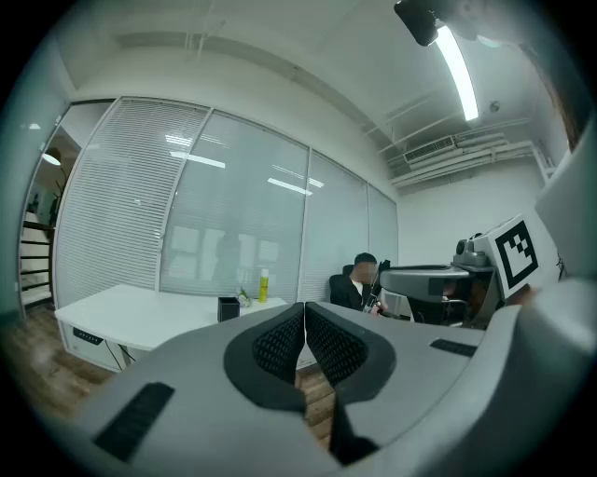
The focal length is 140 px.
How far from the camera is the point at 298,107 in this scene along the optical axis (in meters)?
1.432

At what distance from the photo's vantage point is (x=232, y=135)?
1006mm

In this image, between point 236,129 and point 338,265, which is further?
point 338,265

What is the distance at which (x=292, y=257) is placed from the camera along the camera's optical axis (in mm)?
1229

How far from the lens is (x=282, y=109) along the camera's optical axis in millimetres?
1295

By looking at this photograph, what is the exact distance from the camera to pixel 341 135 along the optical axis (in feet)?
5.962

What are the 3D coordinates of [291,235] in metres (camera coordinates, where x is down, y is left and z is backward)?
(-0.015, 0.079, -1.243)

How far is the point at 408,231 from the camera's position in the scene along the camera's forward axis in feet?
7.786

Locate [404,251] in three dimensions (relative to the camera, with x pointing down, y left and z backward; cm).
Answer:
(27.5, -200.0, -234.8)

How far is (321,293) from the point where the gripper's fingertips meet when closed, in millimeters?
1375

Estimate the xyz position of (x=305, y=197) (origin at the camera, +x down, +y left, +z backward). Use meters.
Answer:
(-0.394, -0.050, -1.355)

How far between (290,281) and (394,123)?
2977 mm

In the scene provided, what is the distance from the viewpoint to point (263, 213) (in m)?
1.121

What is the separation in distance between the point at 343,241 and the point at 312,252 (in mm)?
473

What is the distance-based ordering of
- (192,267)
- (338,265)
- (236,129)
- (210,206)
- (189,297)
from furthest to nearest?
(338,265), (236,129), (210,206), (192,267), (189,297)

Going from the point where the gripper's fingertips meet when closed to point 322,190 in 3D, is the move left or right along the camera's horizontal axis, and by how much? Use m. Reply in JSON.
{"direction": "right", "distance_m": 0.231}

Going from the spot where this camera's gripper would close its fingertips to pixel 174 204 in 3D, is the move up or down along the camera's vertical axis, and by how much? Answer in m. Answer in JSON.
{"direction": "up", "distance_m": 0.279}

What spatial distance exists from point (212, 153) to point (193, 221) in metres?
0.567

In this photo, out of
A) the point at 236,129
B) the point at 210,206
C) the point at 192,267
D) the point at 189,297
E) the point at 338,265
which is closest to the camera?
the point at 189,297

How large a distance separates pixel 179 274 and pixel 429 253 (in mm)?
3383

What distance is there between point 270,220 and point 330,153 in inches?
48.24

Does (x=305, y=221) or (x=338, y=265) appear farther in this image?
(x=338, y=265)

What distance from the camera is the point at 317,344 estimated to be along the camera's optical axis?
87 mm

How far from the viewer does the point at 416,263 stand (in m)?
2.142

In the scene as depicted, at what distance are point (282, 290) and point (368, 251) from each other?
1.338 metres

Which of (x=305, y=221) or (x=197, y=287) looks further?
(x=305, y=221)

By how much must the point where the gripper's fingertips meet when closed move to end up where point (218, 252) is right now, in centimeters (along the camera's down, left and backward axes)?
(5.5, 59.2, -81.3)
